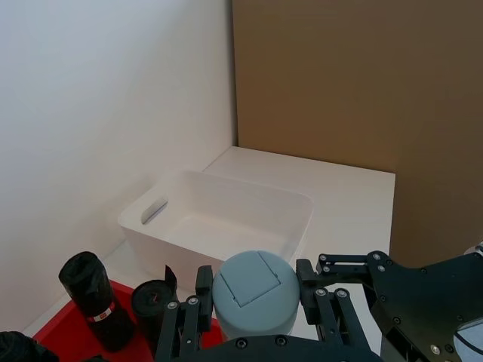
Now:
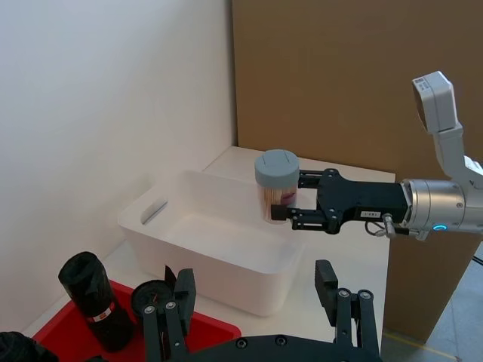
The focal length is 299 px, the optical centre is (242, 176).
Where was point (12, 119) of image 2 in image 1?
[12, 119]
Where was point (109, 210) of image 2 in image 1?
[109, 210]
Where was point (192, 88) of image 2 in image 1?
[192, 88]
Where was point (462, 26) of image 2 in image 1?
[462, 25]
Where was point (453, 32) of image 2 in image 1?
[453, 32]
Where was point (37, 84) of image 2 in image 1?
[37, 83]
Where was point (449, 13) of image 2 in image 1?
[449, 13]
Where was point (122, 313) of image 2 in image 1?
[122, 313]
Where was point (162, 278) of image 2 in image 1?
[162, 278]
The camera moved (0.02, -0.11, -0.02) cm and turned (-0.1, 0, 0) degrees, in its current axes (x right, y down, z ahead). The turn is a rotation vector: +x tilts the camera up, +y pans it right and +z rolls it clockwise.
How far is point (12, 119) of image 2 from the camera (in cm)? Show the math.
Match in image 1: (12, 119)
Lens distortion: small
With the camera's turn undone = (12, 119) rotated by (0.1, 0, 0) degrees = (12, 118)
Disparity in y = 118 - 119 = -1 px, too small to triangulate
Estimated depth ~ 38.2 cm
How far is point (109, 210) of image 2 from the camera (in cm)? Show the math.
Match in image 1: (109, 210)
Lens distortion: small
With the camera's turn undone = (109, 210) rotated by (0.1, 0, 0) degrees = (109, 209)
Disparity in y = 209 - 210 = -1 px, too small to triangulate
Estimated depth ~ 55.6 cm
